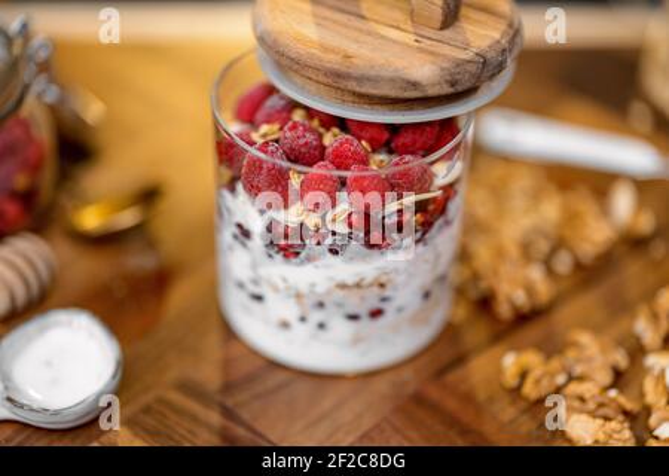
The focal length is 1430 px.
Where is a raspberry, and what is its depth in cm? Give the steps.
Location: (266, 173)
Opposite edges: (257, 145), (284, 204)
Size in the image = sqrt((284 - 257)^2 + (204 - 145)^2) = 65 px
Actual size: about 2.3 cm
Distance = focal length * actual size / size in the image = 1430 * 2.3 / 65 = 50.6 cm
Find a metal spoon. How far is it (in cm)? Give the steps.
Location: (113, 213)
Opposite edges: (70, 226), (159, 194)
Size in the image = sqrt((159 - 70)^2 + (226 - 194)^2) = 95 px
Actual size: about 4.0 cm
Distance = focal length * actual size / size in the image = 1430 * 4.0 / 95 = 60.2 cm
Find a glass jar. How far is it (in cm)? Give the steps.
Location: (333, 226)
Opposite edges: (247, 54), (399, 360)
Size in the image = sqrt((399 - 247)^2 + (360 - 54)^2) = 342 px
Actual size: about 12.3 cm
Distance = focal length * actual size / size in the image = 1430 * 12.3 / 342 = 51.4 cm
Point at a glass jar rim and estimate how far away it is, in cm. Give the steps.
Location: (308, 168)
Opposite edges: (213, 112), (442, 156)
Size in the image = sqrt((442 - 213)^2 + (156 - 112)^2) = 233 px
Actual size: about 8.4 cm
Distance = focal length * actual size / size in the image = 1430 * 8.4 / 233 = 51.6 cm
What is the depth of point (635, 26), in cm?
75.5
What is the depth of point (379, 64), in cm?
48.6
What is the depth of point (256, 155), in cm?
49.6
